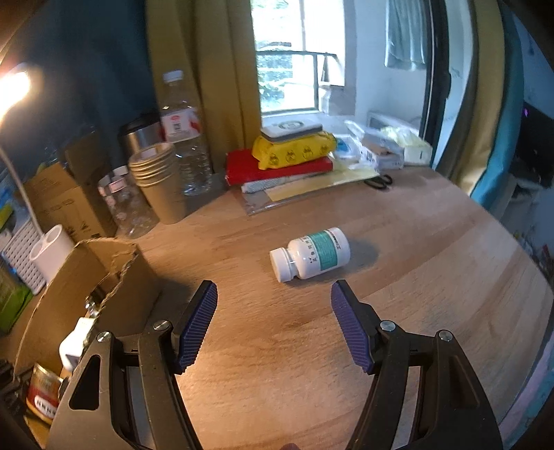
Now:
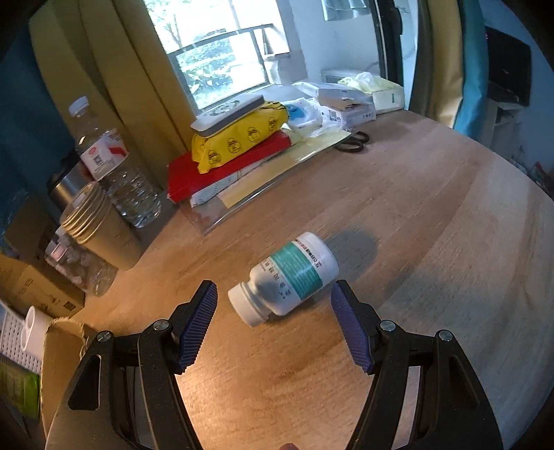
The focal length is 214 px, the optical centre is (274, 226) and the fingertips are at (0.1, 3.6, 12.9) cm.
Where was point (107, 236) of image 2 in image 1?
[165, 189]
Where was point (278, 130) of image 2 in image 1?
[326, 155]
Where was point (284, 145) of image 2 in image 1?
[326, 168]
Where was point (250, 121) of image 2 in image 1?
[308, 142]
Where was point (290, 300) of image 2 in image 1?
[314, 267]
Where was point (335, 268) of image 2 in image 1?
[348, 256]
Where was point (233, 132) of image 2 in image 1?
[293, 146]
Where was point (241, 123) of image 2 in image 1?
[301, 142]
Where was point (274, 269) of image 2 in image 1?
[309, 242]
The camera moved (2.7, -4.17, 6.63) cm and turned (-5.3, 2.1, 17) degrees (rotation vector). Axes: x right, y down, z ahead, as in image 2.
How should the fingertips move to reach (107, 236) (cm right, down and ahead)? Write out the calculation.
In image 1: (165, 189)
Lens distortion: too large to triangulate
Estimated depth ~ 20.1 cm
Right of the camera ~ -20.3 cm
Down from the camera ~ 1.2 cm
Offset = (right, down, depth) - fingertips = (-20.3, 1.2, 20.1) - (0.1, 3.6, 12.9) = (-20.4, -2.4, 7.2) cm
Is that point where the fingertips would close? no
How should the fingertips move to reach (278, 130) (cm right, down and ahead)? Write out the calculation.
In image 1: (326, 155)
Lens distortion: too large to triangulate
Estimated depth ~ 27.2 cm
Right of the camera ~ 0.6 cm
Down from the camera ~ -13.2 cm
Offset = (right, down, depth) - fingertips = (0.6, -13.2, 27.2) - (0.1, 3.6, 12.9) = (0.5, -16.8, 14.3) cm
Is that point where the fingertips would close? no
